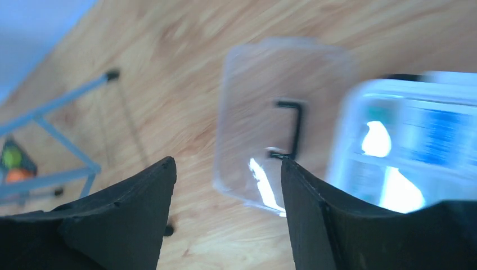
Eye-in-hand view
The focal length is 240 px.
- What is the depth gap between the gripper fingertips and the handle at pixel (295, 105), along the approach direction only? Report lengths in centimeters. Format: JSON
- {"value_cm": 14.2}
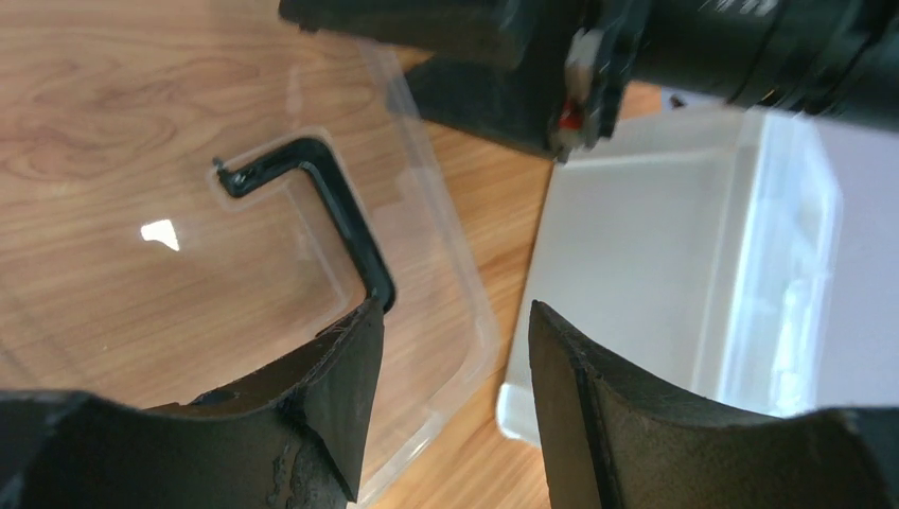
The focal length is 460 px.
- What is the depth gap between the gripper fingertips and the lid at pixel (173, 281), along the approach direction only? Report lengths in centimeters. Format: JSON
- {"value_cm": 1.4}
